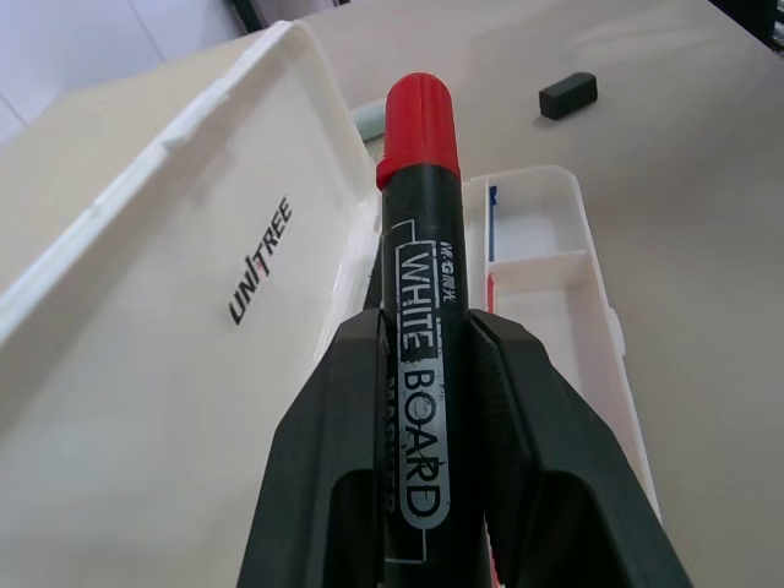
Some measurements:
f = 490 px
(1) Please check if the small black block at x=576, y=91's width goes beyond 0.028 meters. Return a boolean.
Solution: false
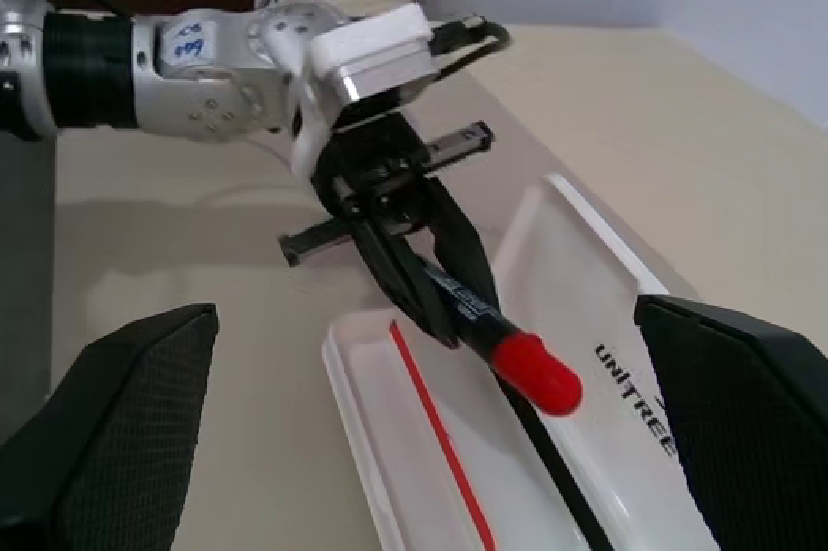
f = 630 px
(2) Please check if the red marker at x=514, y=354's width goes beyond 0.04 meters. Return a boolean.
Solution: false
